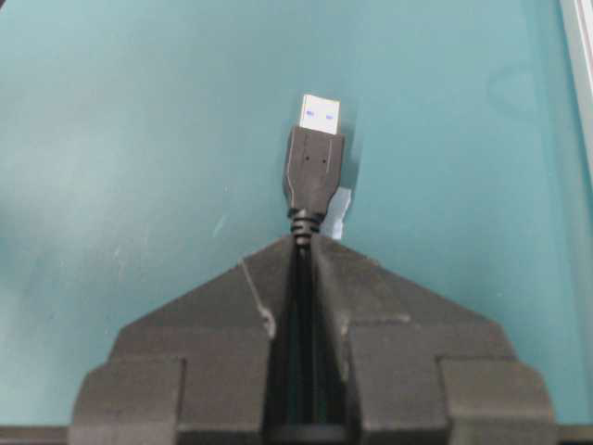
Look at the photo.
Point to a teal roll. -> I can't find the teal roll in this picture.
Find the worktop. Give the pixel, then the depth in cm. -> [138, 138], 16.6 centimeters
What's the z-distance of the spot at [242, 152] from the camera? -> Roughly 16.7 centimeters from the viewpoint.
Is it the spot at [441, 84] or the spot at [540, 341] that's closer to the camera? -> The nearer one is the spot at [540, 341].
